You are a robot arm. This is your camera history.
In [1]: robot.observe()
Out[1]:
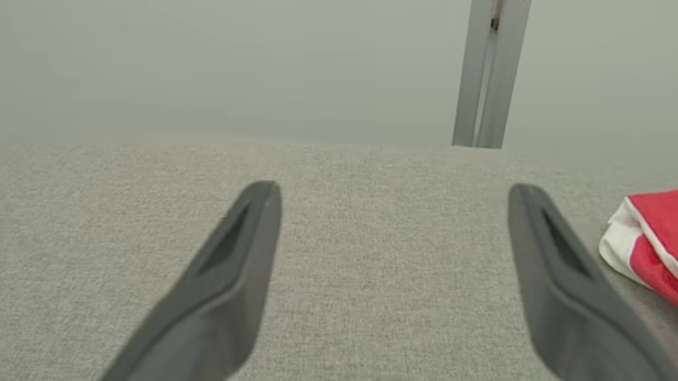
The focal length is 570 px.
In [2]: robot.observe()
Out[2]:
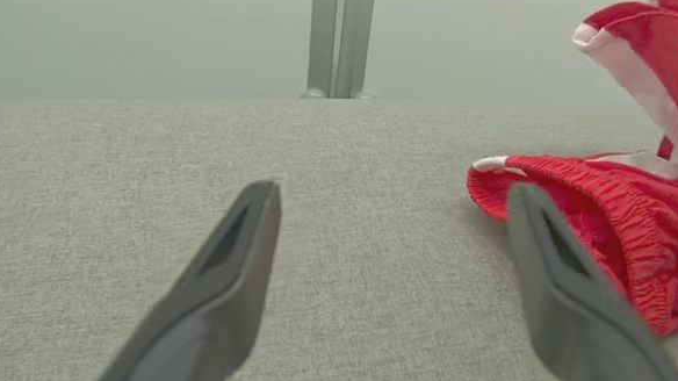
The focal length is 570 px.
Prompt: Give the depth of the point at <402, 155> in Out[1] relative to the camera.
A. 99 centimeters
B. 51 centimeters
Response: B

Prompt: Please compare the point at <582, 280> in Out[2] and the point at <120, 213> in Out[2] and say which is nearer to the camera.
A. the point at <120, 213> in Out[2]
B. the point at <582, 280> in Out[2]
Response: B

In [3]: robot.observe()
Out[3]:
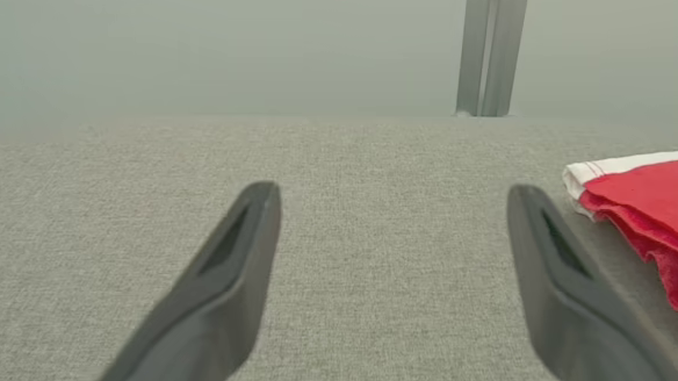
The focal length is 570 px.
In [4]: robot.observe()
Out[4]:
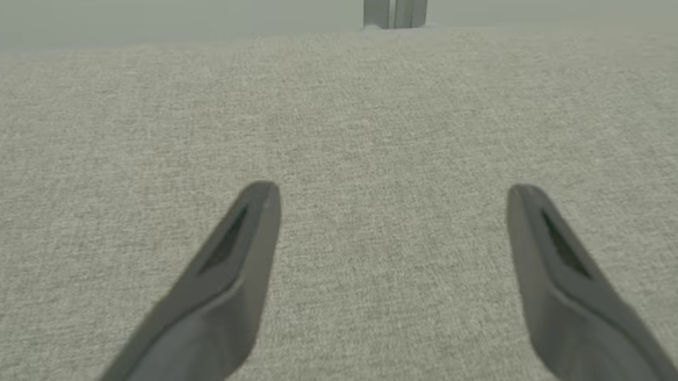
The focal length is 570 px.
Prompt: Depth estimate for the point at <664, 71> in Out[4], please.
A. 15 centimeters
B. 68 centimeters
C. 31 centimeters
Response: C

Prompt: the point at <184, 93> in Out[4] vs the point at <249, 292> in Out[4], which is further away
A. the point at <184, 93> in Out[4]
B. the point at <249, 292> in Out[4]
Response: A

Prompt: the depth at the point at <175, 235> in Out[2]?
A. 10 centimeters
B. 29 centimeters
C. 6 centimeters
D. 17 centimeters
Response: B

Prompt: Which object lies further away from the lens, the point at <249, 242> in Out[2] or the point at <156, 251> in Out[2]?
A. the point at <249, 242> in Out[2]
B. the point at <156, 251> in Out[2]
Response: B

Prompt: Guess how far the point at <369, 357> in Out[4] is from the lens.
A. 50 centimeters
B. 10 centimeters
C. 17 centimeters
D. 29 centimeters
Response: C

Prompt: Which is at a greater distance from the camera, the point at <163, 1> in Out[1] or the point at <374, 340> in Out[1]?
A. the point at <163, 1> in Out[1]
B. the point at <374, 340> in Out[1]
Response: A

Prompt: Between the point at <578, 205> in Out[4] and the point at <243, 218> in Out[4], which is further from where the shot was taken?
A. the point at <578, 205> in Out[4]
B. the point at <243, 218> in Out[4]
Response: A

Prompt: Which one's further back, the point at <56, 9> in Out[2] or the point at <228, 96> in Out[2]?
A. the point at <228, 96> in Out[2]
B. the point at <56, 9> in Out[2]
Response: A

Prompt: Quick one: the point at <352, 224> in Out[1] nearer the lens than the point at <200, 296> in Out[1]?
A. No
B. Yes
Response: A

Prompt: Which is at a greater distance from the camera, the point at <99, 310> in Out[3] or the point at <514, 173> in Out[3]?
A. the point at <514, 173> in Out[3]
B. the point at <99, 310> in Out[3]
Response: A

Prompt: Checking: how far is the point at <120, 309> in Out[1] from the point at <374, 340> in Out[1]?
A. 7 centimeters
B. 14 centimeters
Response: B

